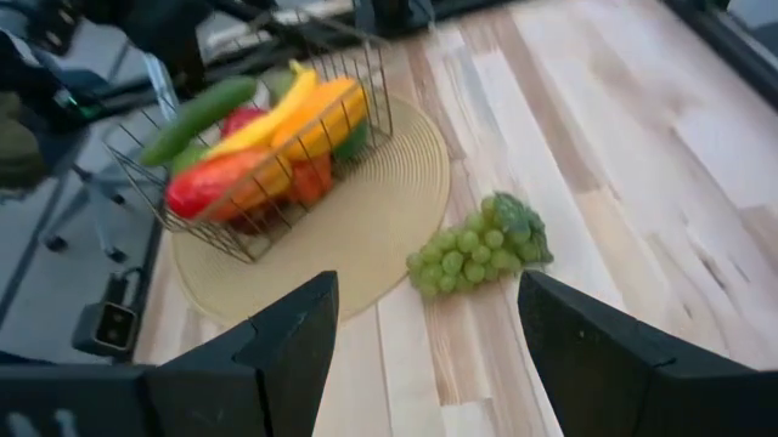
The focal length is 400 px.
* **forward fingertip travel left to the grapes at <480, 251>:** 22.3 cm
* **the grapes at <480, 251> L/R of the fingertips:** right
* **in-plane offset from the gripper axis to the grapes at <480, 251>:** right 6.6 cm, down 9.2 cm
